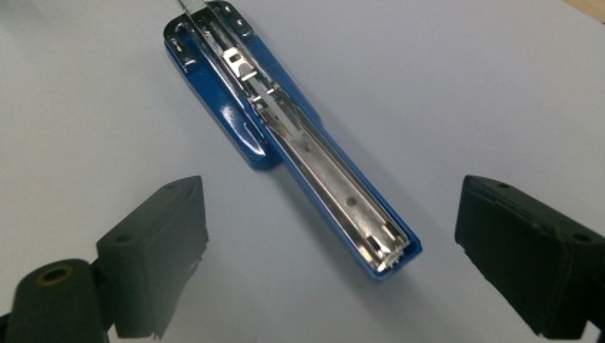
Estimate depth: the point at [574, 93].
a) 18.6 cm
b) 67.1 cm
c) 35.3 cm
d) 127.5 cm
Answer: a) 18.6 cm
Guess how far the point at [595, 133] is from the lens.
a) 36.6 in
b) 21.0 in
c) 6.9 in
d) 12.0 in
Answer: c) 6.9 in
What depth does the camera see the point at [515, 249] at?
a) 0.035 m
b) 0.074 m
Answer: b) 0.074 m
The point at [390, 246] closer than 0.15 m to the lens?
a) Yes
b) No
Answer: a) Yes
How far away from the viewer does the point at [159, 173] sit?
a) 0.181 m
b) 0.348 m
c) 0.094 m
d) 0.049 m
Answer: a) 0.181 m
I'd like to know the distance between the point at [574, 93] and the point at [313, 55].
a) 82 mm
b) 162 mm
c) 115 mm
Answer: b) 162 mm
